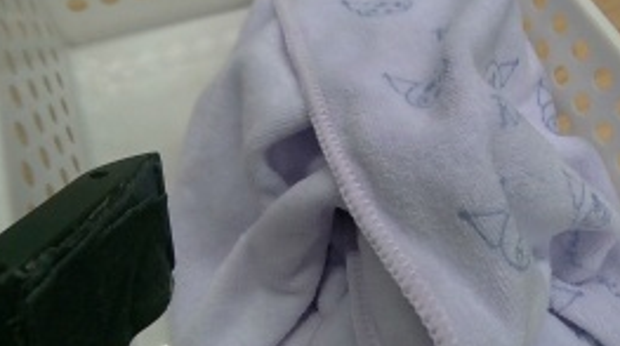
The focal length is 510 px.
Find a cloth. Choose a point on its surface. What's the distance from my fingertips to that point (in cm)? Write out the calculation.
Where the fingertips would meet: at (416, 171), depth ≈ 11.2 cm
Cloth: at (420, 302), depth ≈ 12.7 cm
Ahead = object depth - fingertip depth = 12.7 - 11.2 = 1.5 cm
Right of the fingertips ≈ 0.3 cm
Down from the fingertips ≈ 3.3 cm
Distance = sqrt(ahead^2 + right^2 + down^2) = sqrt(1.5^2 + 0.3^2 + 3.3^2) = 3.6 cm
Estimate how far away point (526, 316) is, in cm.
13.2
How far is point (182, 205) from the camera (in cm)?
20.9
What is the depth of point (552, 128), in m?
0.218
